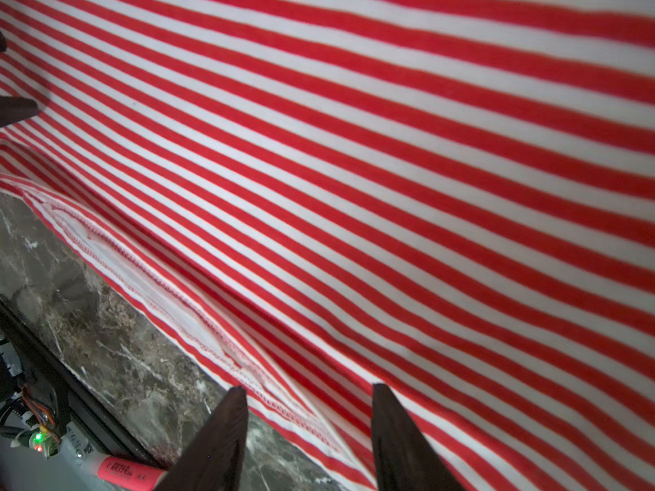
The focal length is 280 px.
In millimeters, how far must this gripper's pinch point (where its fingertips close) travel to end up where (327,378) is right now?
30

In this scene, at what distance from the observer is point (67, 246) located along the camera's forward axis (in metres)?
0.204

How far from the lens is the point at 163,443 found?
0.202 meters

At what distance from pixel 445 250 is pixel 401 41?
61 mm

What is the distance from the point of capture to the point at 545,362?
0.291ft

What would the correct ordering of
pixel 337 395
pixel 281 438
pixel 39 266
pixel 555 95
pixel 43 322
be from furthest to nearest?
pixel 43 322 > pixel 39 266 > pixel 281 438 > pixel 337 395 > pixel 555 95

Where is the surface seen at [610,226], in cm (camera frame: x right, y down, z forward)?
(7.2, -0.5, 7.5)

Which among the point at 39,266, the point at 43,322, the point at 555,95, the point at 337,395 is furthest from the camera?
the point at 43,322

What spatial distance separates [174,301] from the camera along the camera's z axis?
14.6cm

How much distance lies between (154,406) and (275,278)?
0.162 m

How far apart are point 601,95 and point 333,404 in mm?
129

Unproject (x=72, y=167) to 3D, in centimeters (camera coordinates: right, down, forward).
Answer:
(-17.0, -4.8, 17.1)

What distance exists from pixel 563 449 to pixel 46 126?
30.7 centimetres

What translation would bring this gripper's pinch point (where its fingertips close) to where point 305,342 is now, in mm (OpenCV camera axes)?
(-3, -9, 30)

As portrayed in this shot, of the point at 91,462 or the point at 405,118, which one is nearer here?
the point at 405,118

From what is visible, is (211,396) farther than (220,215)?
Yes

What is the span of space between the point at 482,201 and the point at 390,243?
0.030 meters

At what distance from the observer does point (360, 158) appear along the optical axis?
0.096 m

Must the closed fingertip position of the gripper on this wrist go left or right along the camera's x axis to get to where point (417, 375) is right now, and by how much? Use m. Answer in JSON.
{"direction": "right", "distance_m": 0.041}

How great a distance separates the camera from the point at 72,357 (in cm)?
24.4

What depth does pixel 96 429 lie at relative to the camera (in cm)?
24.9

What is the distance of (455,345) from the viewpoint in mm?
98

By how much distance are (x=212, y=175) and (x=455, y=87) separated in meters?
0.100

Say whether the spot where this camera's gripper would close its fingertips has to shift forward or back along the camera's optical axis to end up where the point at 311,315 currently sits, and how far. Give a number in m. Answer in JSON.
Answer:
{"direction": "forward", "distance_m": 0.025}

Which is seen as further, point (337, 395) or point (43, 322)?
point (43, 322)

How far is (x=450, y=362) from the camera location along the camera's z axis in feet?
0.328

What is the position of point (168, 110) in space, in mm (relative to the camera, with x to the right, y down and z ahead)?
(-76, -61, 126)
